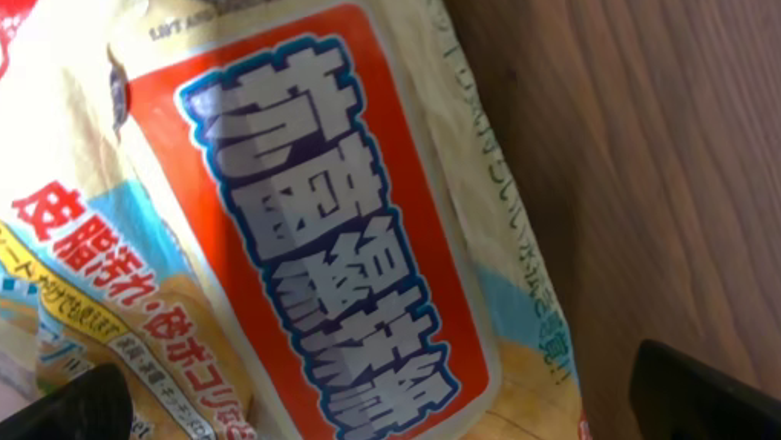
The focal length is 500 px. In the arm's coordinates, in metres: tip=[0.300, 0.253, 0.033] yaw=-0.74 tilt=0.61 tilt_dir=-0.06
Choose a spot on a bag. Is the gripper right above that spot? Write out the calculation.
Bag: pixel (201, 203)
Spot straight below the gripper: (357, 394)
Offset right in the picture ~ -0.029 m
Offset up in the picture ~ 0.038 m
Picture right, in the arm's axes = (cos(yaw), sin(yaw)) = (cos(-0.74), sin(-0.74)) = (0.738, -0.674)
Picture up, in the arm's axes = (-sin(yaw), cos(yaw)) = (0.674, 0.738)
Move = offset right * picture right + offset up * picture up = -0.029 * (0.738, -0.674) + 0.038 * (0.674, 0.738) = (0.004, 0.048) m
Target = tip + move = (0.300, 0.253) + (0.004, 0.048) = (0.304, 0.301) m
Distance to move = sqrt(0.004**2 + 0.048**2) = 0.048 m
Lined up (within 0.02 m)? 0.048 >= 0.02, so no
